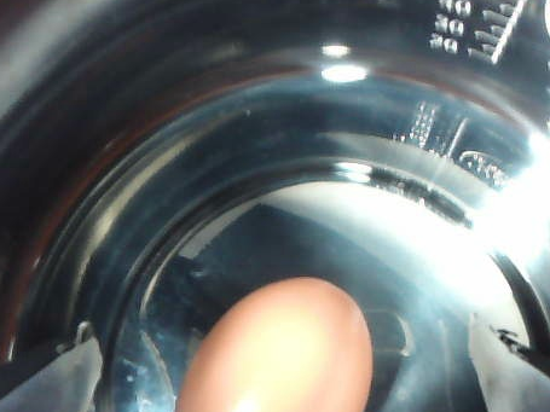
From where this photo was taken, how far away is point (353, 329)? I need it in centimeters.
Roughly 12.6 centimeters
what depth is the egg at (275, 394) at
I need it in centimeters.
Roughly 11.4 centimeters
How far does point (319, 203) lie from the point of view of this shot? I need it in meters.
Roughly 0.182 meters
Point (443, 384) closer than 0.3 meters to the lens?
Yes
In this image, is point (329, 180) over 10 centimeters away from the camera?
Yes
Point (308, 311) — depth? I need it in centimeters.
Roughly 12.4 centimeters
